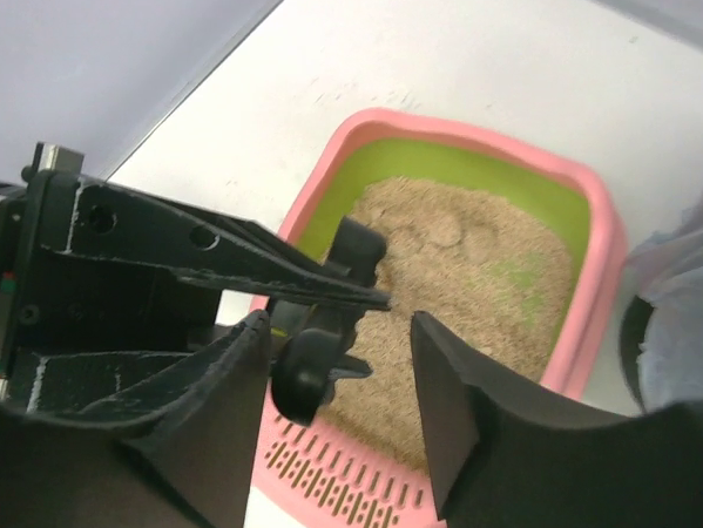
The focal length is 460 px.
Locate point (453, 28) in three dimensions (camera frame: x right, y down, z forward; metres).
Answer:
(0.127, -0.293, 0.567)

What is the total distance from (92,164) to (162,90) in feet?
0.523

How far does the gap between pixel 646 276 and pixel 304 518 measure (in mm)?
306

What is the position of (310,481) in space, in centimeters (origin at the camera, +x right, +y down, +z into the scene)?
(-3.3, 17.7, 36.9)

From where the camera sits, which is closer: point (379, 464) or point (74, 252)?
point (74, 252)

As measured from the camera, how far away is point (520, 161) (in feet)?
1.169

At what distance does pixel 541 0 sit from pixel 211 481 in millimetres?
638

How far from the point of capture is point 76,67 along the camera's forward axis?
59.5 cm

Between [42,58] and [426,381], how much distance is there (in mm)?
663

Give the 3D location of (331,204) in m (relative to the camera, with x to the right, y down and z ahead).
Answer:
(-0.021, -0.061, 0.475)

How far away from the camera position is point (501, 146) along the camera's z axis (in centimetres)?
35.4

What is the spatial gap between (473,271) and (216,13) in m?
0.549

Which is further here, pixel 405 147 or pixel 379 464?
pixel 405 147

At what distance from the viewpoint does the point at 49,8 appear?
53.1cm

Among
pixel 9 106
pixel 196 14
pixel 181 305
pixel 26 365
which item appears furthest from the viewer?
pixel 196 14

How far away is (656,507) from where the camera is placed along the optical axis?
3.9cm

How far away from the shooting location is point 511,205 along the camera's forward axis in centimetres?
46.5

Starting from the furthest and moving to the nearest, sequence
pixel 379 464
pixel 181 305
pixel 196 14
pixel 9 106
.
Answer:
pixel 196 14, pixel 9 106, pixel 379 464, pixel 181 305

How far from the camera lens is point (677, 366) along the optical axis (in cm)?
21.5

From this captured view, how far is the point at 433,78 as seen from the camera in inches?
21.82

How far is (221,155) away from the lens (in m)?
0.605

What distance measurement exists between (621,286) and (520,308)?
0.314 ft

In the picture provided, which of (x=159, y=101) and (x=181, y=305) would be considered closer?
(x=181, y=305)
